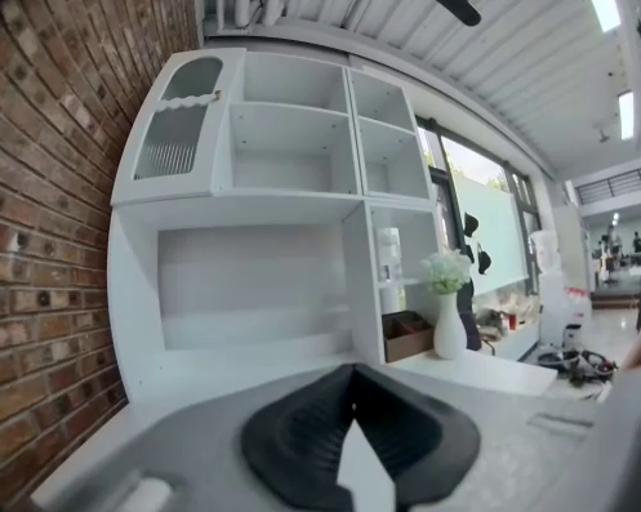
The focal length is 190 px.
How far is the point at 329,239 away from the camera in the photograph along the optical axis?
2.686 feet

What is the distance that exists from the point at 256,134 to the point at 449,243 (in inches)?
63.23

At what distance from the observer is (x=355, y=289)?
2.075 feet

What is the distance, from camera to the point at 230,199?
47.6cm

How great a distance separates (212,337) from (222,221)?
42.9cm

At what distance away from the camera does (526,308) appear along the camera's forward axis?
4.265 feet

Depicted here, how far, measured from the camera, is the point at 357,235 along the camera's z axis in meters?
0.60

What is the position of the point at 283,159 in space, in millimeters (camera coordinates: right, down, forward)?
(-156, -391, 753)

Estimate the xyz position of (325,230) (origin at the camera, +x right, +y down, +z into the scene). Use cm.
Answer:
(2.1, -10.9, 81.9)

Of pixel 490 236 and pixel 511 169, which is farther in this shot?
pixel 511 169

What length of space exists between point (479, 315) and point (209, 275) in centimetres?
197.7

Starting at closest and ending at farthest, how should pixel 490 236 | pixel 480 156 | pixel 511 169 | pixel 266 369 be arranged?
pixel 266 369 → pixel 490 236 → pixel 480 156 → pixel 511 169

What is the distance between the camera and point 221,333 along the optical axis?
676mm

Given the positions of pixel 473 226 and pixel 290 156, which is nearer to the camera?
pixel 290 156

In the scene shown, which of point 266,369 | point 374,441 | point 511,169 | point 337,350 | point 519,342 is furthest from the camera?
point 511,169

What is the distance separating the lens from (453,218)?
1427mm

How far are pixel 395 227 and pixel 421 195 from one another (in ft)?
0.60

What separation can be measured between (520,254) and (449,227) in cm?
157.6

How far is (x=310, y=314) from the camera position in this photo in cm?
76.0

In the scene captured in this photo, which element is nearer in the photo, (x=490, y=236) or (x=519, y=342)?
(x=519, y=342)

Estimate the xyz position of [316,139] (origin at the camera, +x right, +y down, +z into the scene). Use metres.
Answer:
(-0.023, -0.443, 0.691)

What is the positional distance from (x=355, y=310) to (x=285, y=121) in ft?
2.24

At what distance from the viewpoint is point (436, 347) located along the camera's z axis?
48.6 cm
